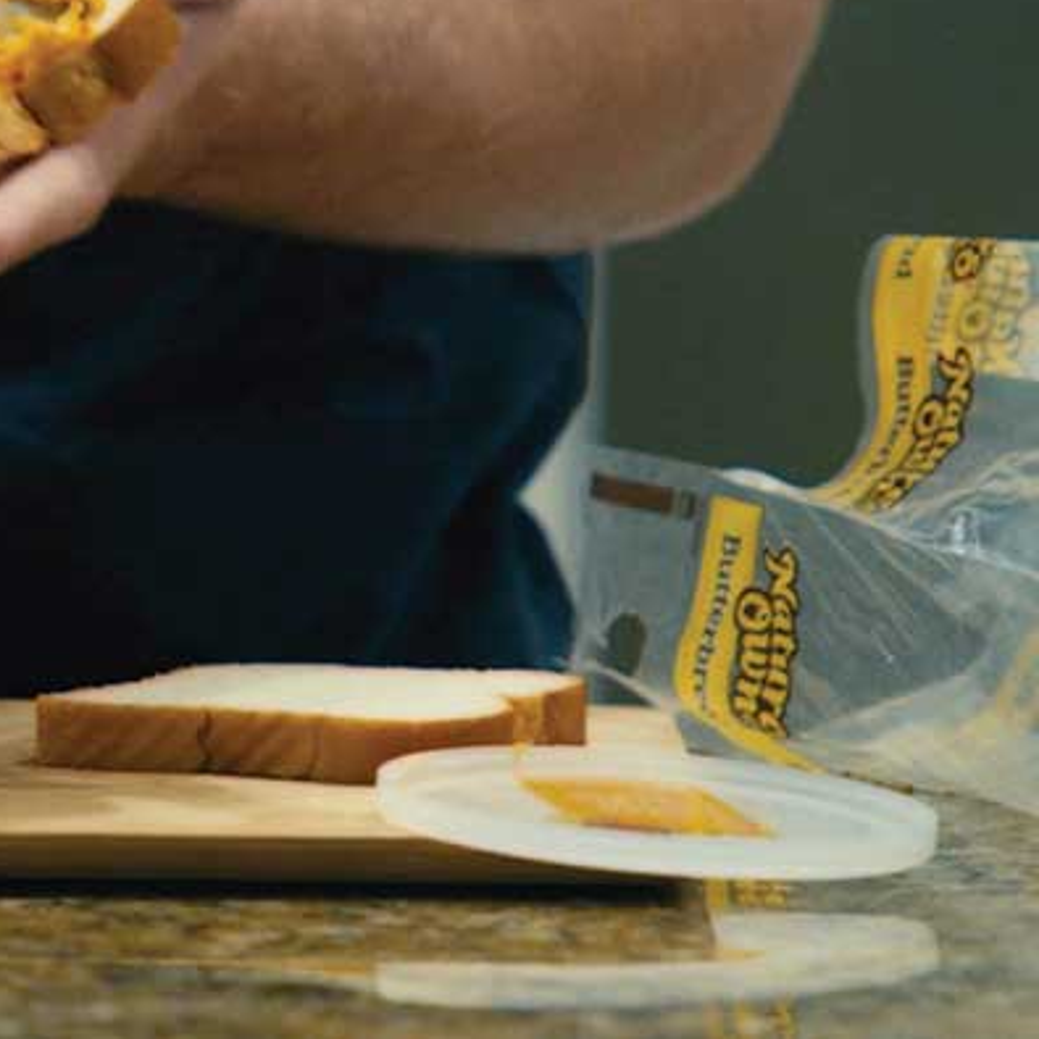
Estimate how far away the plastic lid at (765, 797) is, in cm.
120.8
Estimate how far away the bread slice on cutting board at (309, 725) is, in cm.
129.8
